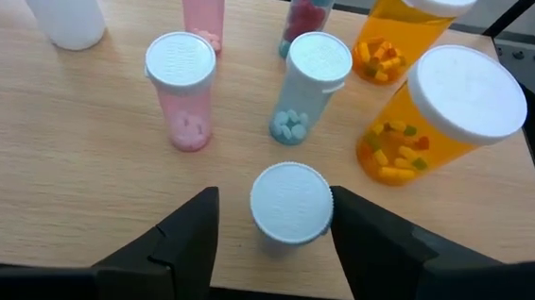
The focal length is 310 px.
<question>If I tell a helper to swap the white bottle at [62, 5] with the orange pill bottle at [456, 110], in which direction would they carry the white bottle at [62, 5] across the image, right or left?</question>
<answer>right</answer>
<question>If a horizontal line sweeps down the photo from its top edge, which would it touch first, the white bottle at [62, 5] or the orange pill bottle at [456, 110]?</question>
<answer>the white bottle</answer>
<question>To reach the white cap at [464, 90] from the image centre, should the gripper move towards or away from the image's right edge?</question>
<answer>towards</answer>
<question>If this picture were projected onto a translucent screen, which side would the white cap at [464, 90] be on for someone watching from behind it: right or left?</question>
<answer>left</answer>
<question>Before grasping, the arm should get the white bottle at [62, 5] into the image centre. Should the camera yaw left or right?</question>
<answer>left</answer>
